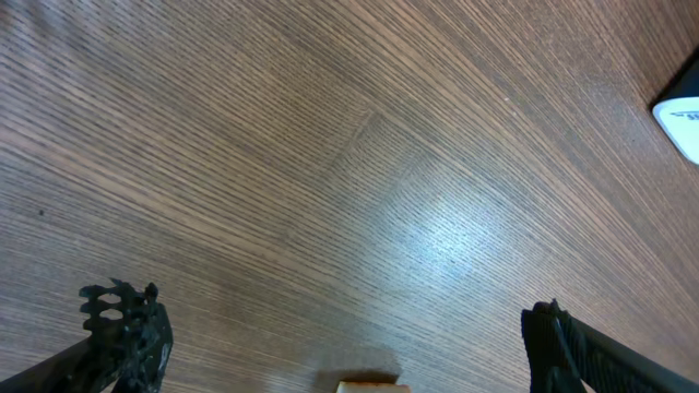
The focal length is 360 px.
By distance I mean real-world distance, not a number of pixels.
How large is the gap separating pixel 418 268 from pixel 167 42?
0.568ft

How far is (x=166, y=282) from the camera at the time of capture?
17.3cm

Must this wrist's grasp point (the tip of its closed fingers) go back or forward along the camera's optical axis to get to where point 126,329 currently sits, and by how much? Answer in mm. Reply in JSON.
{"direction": "back", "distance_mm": 18}

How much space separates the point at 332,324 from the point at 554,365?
148mm

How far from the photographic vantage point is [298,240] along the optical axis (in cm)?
18.6

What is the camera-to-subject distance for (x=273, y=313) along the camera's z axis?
0.650 ft

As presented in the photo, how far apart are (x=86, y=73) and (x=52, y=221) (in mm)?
64

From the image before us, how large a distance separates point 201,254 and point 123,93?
79 millimetres

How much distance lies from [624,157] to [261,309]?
251mm

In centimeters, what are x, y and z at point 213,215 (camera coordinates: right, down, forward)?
(-6.5, 0.9, 16.8)

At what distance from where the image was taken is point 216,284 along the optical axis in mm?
181

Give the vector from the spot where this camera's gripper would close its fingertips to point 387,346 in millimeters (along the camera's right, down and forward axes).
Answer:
(25, 65, 138)

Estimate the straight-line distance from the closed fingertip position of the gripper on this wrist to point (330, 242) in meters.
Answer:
0.098

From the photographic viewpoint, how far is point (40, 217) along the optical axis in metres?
0.147

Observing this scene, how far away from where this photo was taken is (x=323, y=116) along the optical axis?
0.546 feet

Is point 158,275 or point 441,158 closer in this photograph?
point 158,275

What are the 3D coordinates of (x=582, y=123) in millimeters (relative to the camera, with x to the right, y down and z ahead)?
(141, -45, 214)

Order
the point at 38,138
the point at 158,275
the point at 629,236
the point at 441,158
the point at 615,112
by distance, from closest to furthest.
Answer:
the point at 38,138 → the point at 158,275 → the point at 441,158 → the point at 615,112 → the point at 629,236

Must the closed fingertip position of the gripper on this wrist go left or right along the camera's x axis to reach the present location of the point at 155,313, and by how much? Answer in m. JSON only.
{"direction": "left", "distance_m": 0.048}

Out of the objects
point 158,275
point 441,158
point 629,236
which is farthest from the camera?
point 629,236

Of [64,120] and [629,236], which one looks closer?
[64,120]

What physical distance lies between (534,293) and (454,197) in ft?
0.379

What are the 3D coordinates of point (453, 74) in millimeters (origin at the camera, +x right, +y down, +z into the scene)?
(52, -62, 178)

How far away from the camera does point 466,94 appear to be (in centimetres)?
18.4

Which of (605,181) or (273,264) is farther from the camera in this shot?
(605,181)

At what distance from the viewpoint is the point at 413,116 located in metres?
0.179

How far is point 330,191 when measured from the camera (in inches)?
7.14
